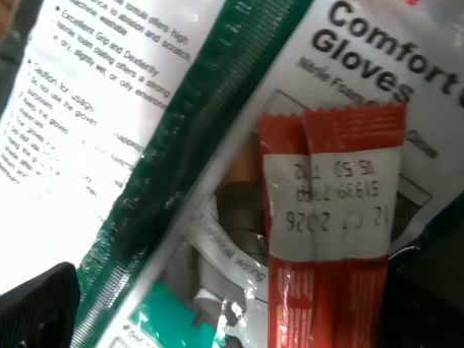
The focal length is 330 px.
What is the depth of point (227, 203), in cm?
9.9
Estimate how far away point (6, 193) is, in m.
0.125
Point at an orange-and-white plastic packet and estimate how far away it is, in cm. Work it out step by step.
Position in the image: (331, 185)
Edges: (270, 226), (391, 226)
Apparent size = 391 - 270 = 121 px
Actual size ≈ 2.9 cm
Depth = focal length * actual size / apparent size = 330 * 2.9 / 121 = 7.9 cm
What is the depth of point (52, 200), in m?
0.119
